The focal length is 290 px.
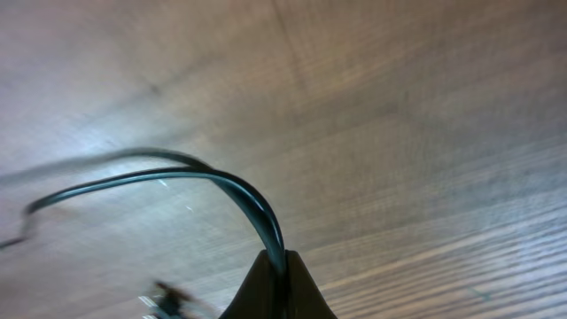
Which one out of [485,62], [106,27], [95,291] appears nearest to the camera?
[485,62]

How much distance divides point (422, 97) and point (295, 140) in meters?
0.082

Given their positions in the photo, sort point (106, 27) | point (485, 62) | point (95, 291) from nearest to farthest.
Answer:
point (485, 62) < point (106, 27) < point (95, 291)

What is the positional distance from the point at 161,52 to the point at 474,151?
0.212 meters

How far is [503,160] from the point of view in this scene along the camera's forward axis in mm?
172

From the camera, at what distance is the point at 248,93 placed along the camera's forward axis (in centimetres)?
19.0

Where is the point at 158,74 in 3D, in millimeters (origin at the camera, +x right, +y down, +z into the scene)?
(-85, -58, 198)

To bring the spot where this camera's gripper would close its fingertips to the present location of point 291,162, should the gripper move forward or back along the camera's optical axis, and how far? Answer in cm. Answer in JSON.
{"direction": "forward", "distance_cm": 9.6}

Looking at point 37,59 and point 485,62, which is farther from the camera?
point 37,59

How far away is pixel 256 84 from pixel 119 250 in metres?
0.164

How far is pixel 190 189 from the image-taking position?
0.204 meters

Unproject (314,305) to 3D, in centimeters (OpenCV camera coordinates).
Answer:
(0.7, 3.1, 6.0)

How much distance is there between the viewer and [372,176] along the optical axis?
0.184 m

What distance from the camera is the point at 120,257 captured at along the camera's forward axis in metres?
0.219

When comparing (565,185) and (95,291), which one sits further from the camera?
(95,291)

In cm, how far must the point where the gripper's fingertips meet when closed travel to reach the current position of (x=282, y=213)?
10.1

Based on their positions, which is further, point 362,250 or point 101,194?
point 101,194

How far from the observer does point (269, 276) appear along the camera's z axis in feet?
0.243

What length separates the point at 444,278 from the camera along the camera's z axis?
18.5 cm

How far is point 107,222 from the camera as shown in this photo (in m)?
0.217

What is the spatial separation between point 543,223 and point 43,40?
35.7cm

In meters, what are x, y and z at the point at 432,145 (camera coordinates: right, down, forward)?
(0.094, -0.008, 0.177)

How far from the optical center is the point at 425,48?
0.171 metres

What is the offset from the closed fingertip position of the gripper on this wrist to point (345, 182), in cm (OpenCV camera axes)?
(4.2, -1.9, 9.2)

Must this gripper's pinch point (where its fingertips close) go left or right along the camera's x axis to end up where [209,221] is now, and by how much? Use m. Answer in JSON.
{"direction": "left", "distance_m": 0.051}

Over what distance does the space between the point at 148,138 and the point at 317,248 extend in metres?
0.142

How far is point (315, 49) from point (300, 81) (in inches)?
0.87
